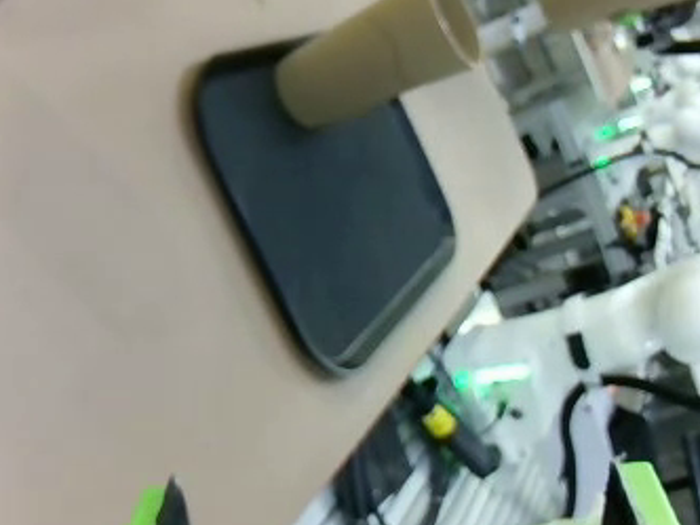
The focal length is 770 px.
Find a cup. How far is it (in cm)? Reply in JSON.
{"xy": [414, 39], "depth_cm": 55.3}
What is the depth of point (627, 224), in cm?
238.1
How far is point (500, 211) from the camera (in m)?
0.997
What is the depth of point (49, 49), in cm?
43.8
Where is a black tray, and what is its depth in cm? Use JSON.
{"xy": [340, 209], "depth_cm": 65.9}
